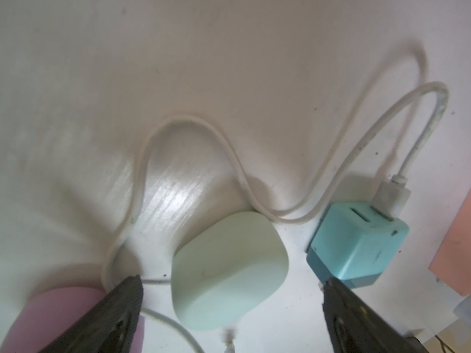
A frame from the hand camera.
the teal charger lateral offset from the gripper axis (cm; use signs: + is right)	6.4
sensor-to-teal charger distance (cm)	10.0
Own-frame vertical TCP shift toward the teal charger	up
